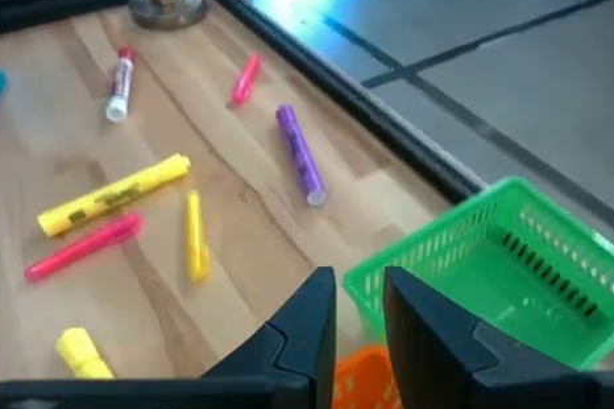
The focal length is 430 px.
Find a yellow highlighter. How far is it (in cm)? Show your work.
Location: (124, 190)
Edge pixels: (41, 227), (189, 162)
Size in the image = √((189 − 41)² + (227 − 162)²) = 162 px
True size ≈ 12.0 cm
Depth = focal length × true size / size in the image = 430 × 12.0 / 162 = 31.9 cm
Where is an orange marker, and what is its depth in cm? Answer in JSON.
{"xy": [241, 91], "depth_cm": 44.5}
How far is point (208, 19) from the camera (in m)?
0.566
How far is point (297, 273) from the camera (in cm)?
30.9
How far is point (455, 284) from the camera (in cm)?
30.0
